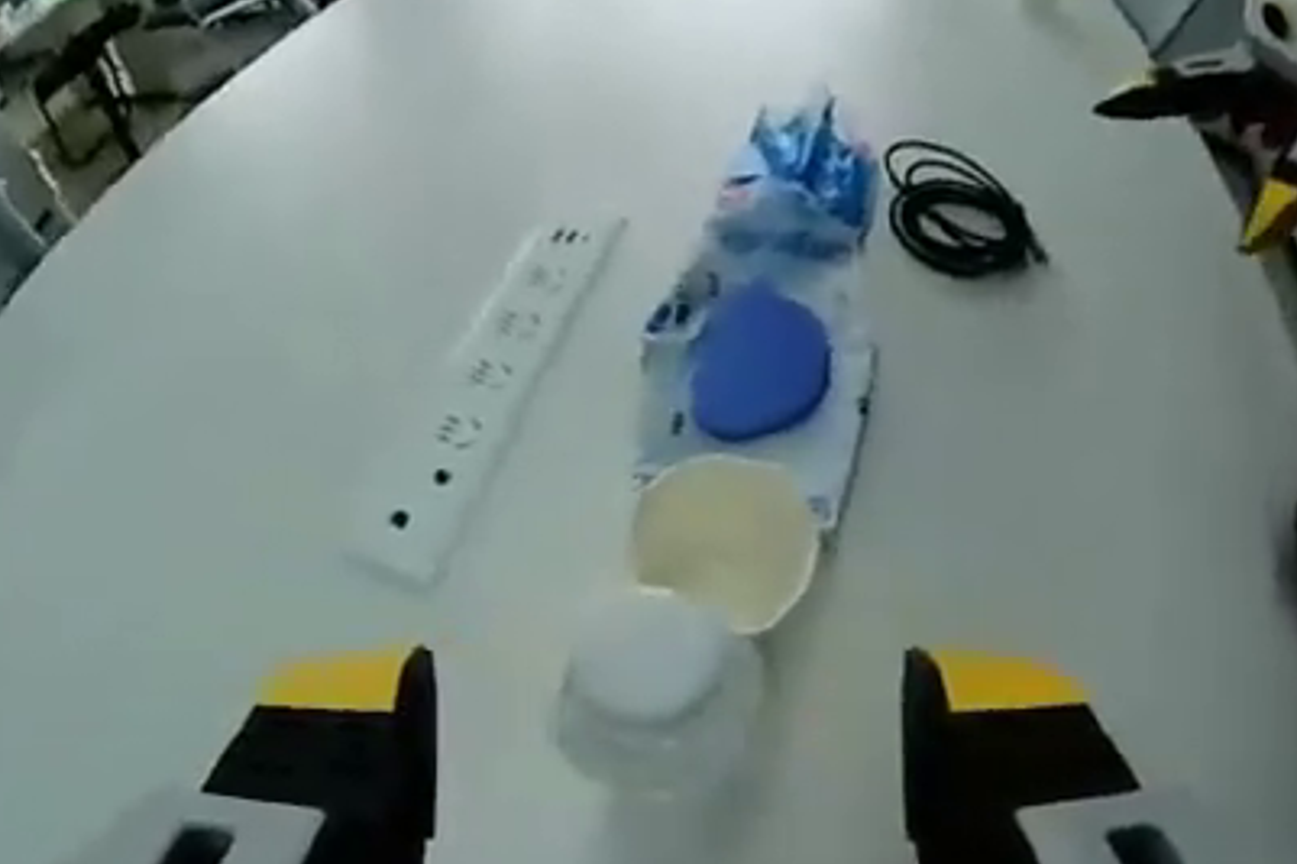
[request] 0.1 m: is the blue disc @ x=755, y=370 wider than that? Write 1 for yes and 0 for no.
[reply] 0
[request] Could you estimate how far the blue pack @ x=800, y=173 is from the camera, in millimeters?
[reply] Roughly 463 mm.
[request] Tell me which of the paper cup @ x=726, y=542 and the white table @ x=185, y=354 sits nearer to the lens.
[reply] The paper cup sits closer.
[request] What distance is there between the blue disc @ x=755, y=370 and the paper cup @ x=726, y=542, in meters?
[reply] I get 0.140 m.
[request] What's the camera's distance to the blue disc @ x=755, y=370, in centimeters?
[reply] The depth is 38.6 cm.
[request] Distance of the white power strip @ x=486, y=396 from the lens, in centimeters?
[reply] The white power strip @ x=486, y=396 sits about 40.2 cm away.
